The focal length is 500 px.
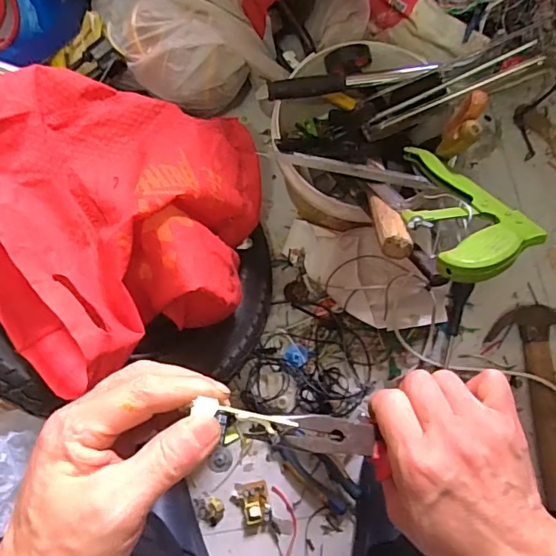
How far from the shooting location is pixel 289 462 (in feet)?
2.23

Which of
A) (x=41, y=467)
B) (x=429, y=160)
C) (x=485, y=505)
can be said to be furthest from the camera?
(x=429, y=160)

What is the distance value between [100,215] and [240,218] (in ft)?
0.52

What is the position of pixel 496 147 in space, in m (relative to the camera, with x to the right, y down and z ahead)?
(0.340, -0.204, 0.772)

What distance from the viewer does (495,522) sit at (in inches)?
11.04

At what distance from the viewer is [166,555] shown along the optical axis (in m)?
0.56

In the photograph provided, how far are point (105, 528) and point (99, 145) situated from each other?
43.0cm

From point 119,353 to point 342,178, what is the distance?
1.156ft

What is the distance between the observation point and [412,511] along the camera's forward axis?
0.29 meters

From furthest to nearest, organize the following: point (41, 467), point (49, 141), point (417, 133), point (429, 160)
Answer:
point (417, 133)
point (429, 160)
point (49, 141)
point (41, 467)

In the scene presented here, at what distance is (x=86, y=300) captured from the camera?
48.7 cm

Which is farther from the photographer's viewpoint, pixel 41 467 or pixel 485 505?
pixel 485 505

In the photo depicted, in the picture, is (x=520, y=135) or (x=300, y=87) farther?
(x=520, y=135)

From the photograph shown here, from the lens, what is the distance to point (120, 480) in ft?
0.76

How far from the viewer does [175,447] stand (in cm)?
24.8

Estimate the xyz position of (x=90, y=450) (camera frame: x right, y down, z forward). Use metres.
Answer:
(-0.092, 0.085, 0.244)

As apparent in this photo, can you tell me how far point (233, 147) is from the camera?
588 mm

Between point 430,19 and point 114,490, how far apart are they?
2.106 ft

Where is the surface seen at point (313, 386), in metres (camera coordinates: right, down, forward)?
(0.049, 0.150, 0.687)

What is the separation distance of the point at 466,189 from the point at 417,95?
17.6 centimetres

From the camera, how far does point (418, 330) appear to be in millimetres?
707

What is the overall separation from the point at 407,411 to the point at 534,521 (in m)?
0.09
